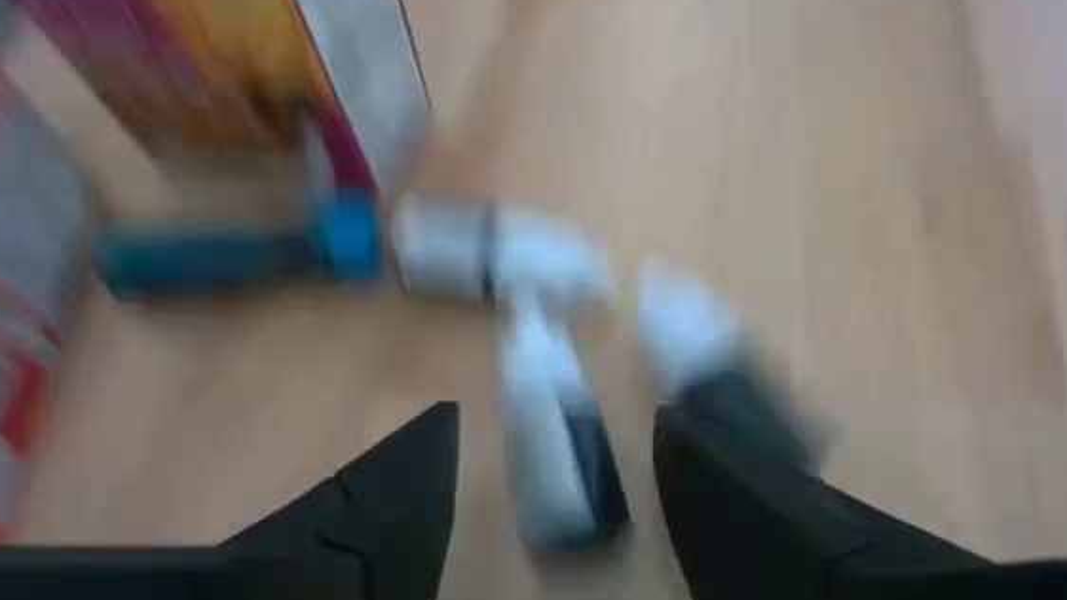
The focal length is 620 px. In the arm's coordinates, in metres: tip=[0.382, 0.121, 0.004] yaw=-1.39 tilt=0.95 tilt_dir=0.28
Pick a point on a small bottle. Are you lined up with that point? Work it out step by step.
Small bottle: pixel (574, 515)
Where the gripper would land, going straight down: (570, 425)
Offset right in the picture ≈ 0.000 m
Offset up in the picture ≈ -0.015 m
Picture right, in the arm's axes = (cos(yaw), sin(yaw)) = (cos(-1.39), sin(-1.39)) = (0.180, -0.984)
Picture up, in the arm's axes = (-sin(yaw), cos(yaw)) = (0.984, 0.180)
Move = offset right · picture right + offset up · picture up = 0.000 · (0.180, -0.984) + (-0.015) · (0.984, 0.180) = (-0.015, -0.003) m
New position = tip + move = (0.382, 0.121) + (-0.015, -0.003) = (0.367, 0.118) m
Length of the move = √((-0.015)² + (-0.003)²) = 0.015 m
Lined up (within 0.02 m)? 0.015 < 0.02, so yes
